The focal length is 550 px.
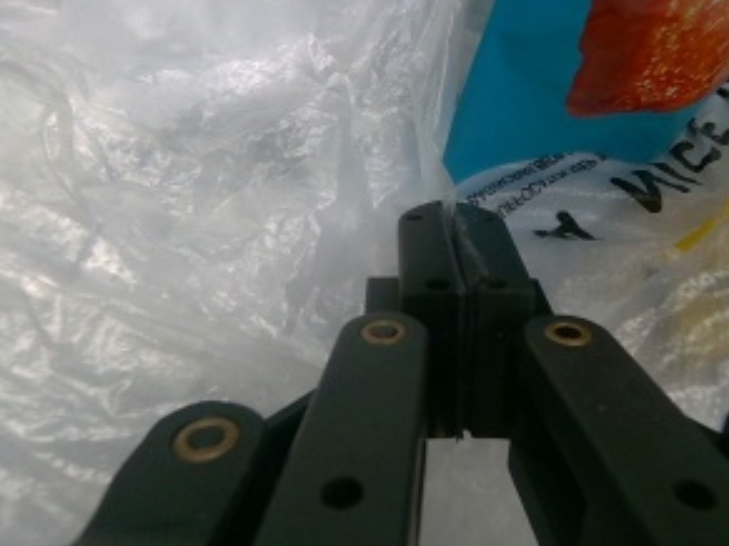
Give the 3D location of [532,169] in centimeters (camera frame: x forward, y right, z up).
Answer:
(11.5, 3.7, 2.3)

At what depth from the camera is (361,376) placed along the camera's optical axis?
6.8cm

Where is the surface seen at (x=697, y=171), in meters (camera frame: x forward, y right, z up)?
(0.127, 0.082, 0.025)

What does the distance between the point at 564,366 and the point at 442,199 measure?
58 mm

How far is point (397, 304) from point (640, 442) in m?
0.042

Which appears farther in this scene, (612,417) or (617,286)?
(617,286)

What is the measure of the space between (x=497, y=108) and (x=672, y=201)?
0.170 feet

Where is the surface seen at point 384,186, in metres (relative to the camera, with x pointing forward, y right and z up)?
(0.125, 0.005, 0.020)

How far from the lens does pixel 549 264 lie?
110 millimetres

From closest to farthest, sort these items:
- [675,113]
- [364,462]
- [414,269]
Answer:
[364,462] → [414,269] → [675,113]

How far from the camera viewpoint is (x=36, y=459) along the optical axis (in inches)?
4.26

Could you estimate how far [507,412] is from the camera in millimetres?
84

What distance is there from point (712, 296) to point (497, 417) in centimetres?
6.3

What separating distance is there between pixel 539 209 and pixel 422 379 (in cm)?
6.2

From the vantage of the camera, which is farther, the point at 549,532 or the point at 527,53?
the point at 527,53

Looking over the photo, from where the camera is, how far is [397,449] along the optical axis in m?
0.057

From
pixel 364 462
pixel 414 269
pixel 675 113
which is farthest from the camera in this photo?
pixel 675 113

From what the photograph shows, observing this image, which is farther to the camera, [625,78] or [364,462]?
[625,78]

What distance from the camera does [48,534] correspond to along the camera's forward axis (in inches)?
4.00

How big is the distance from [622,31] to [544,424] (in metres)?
0.073

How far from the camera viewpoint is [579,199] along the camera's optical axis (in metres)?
0.116

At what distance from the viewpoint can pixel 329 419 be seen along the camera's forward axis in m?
0.061

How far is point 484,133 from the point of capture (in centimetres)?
10.7
